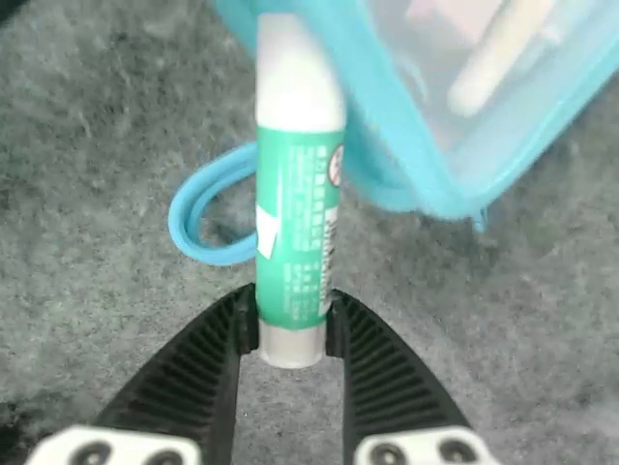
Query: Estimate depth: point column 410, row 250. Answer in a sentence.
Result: The depth of point column 410, row 250 is 18.7 centimeters.
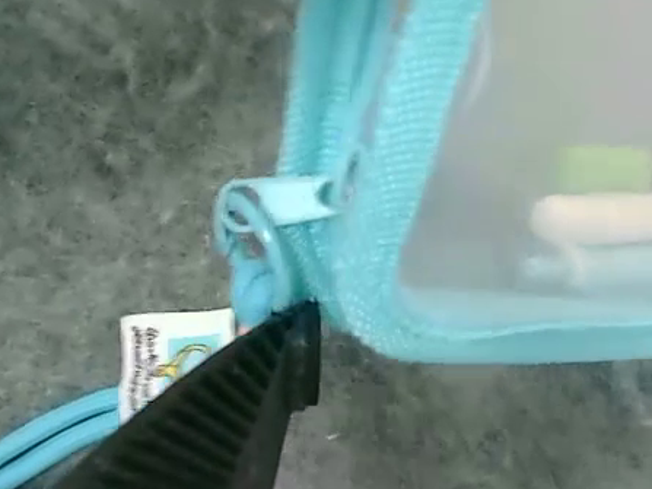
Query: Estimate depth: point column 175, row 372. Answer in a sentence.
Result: The depth of point column 175, row 372 is 17.5 centimeters.
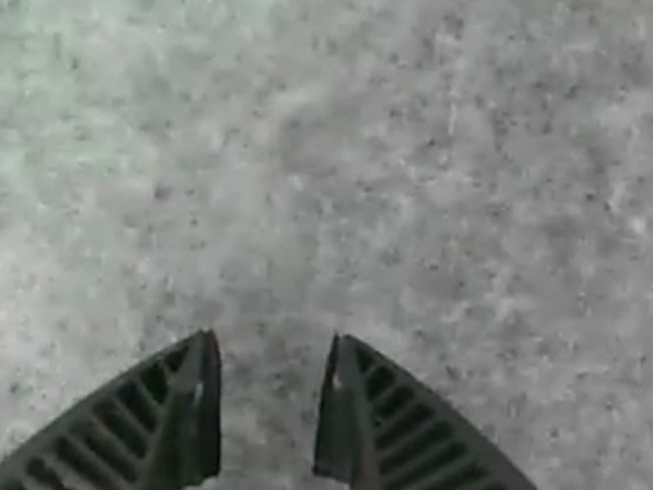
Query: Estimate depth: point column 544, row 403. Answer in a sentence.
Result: The depth of point column 544, row 403 is 14.1 centimeters.
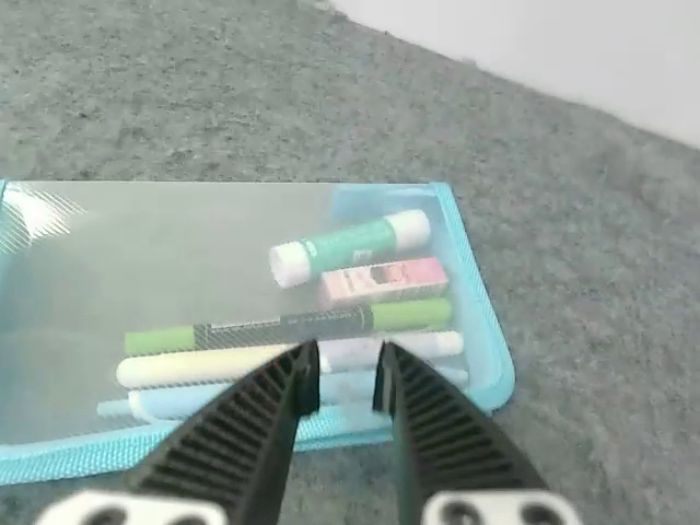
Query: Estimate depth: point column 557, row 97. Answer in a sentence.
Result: The depth of point column 557, row 97 is 38.6 centimeters.
